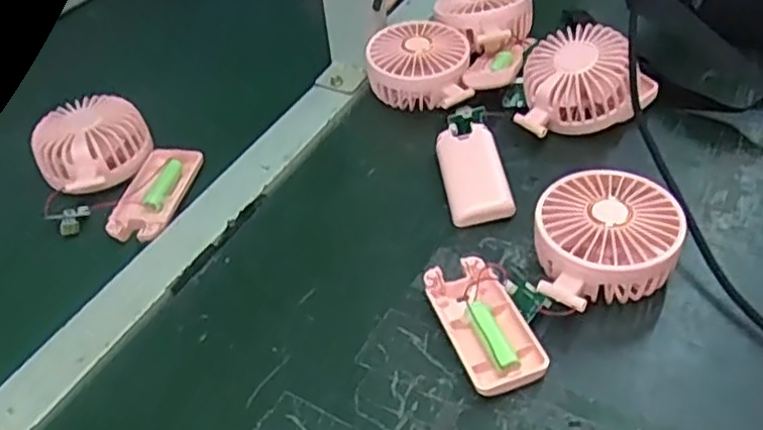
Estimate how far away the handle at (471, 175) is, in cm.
51.5
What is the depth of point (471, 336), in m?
0.41
